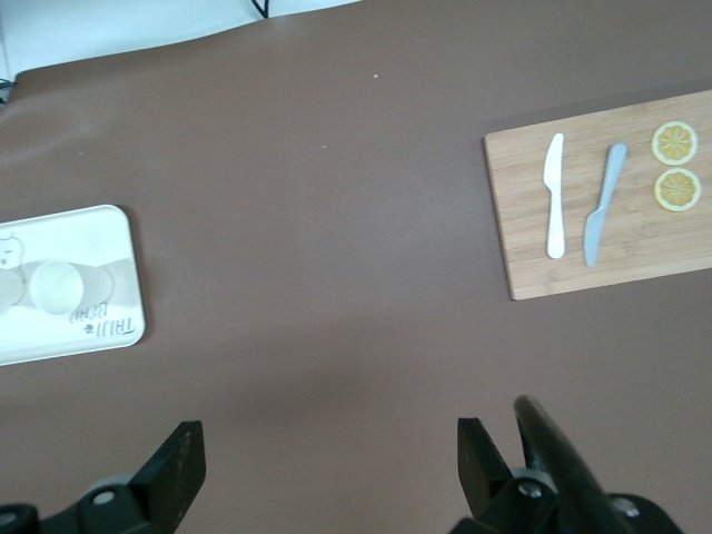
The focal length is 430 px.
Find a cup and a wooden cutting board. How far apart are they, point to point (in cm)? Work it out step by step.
Cup: pixel (56, 286), depth ≈ 60.1 cm
Wooden cutting board: pixel (624, 268), depth ≈ 59.4 cm
Difference across the image ≈ 79.6 cm
Depth difference = 60.1 - 59.4 = 0.7 cm
Total distance = √(difference across the image² + depth difference²) = √(79.6² + 0.7²) = 79.6 cm
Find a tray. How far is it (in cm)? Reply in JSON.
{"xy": [32, 338], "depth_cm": 67.4}
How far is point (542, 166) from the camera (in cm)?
59.9
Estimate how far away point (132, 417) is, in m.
0.668
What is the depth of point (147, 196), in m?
0.660
